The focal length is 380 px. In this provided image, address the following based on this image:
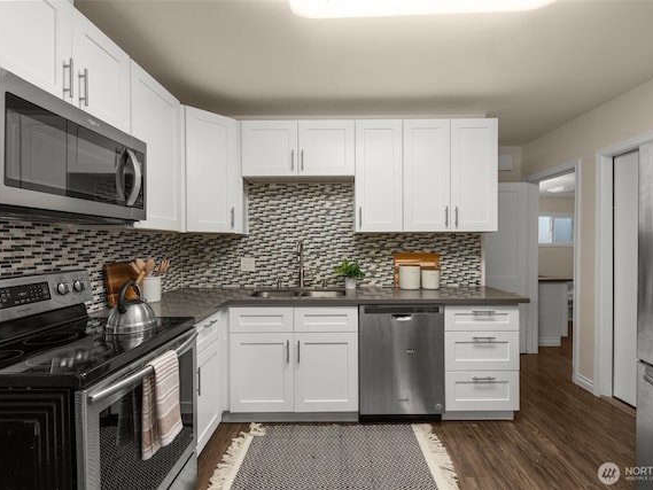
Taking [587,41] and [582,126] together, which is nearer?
[587,41]

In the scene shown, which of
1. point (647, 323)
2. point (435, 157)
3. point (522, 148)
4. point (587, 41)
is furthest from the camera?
point (522, 148)

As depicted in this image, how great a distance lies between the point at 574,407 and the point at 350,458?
1.88m

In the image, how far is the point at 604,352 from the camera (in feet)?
10.0

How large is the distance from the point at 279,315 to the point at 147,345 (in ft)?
4.07

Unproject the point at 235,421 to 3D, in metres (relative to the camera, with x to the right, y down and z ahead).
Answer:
(-0.64, 1.25, 2.67)

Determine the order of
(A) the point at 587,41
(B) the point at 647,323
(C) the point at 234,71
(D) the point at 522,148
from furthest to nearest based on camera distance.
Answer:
(D) the point at 522,148 → (C) the point at 234,71 → (A) the point at 587,41 → (B) the point at 647,323

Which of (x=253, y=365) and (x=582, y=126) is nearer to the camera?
(x=253, y=365)

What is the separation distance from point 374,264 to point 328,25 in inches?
74.7

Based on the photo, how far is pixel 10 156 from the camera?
1.11 metres

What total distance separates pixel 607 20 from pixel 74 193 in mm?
2563

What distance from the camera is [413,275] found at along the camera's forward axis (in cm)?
305

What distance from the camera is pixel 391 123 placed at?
2.92 meters

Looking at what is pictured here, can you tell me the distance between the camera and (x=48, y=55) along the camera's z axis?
4.60ft

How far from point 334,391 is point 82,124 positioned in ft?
6.96

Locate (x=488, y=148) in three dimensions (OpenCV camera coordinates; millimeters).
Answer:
(1263, -752, 2895)

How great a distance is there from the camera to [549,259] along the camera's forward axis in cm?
710

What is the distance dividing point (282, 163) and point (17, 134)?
194 cm

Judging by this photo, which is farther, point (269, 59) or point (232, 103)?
point (232, 103)

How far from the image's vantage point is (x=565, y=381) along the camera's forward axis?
11.2ft

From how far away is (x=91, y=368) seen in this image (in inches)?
44.8

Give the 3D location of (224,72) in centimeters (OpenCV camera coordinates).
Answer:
(-67, -113, 249)

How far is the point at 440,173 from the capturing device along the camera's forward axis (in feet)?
9.54
